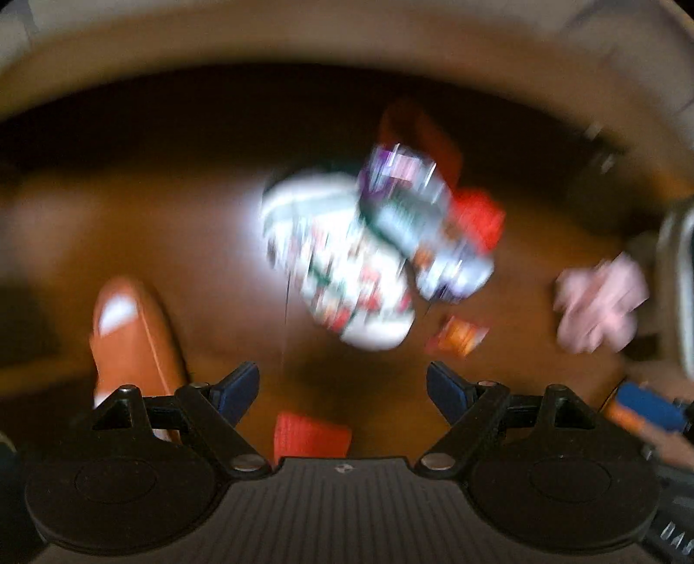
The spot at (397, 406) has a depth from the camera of 36.7 centimetres.
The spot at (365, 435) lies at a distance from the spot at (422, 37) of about 39.7 centimetres.
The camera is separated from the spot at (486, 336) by 36.6 centimetres.
